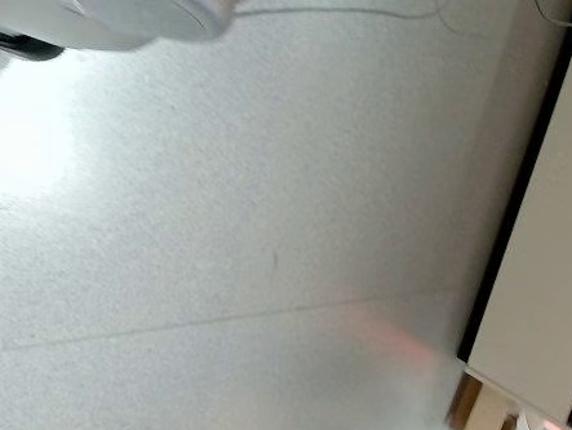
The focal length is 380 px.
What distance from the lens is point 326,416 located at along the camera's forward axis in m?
0.735

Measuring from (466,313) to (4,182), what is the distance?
3.451 feet

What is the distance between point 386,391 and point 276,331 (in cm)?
40.7

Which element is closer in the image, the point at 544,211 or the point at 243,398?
the point at 243,398

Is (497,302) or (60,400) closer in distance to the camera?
(60,400)

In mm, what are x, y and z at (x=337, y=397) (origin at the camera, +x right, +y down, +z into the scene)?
(101, 361, 746)

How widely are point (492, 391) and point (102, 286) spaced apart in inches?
43.05

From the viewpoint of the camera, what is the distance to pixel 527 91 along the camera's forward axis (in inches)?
39.00

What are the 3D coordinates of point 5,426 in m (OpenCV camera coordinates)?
(-0.296, 0.224, 0.395)

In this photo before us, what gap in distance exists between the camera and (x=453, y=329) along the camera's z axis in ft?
3.300

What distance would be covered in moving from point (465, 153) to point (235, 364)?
66.6 cm

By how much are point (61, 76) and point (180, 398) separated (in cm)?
41.9

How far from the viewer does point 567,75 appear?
985 millimetres

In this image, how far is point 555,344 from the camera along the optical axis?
0.911 meters

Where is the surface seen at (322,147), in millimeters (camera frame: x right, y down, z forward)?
(56, -103, 601)

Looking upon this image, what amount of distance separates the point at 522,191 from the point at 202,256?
3.124 ft

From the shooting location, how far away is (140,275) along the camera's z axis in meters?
0.459

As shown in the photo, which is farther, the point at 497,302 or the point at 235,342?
the point at 497,302

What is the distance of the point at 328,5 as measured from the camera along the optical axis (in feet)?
1.832

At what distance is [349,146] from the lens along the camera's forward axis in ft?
2.086

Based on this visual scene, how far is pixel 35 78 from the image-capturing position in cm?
36.5

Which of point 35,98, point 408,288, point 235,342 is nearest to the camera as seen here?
point 35,98

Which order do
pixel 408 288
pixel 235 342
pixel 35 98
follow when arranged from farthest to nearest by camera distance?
1. pixel 408 288
2. pixel 235 342
3. pixel 35 98
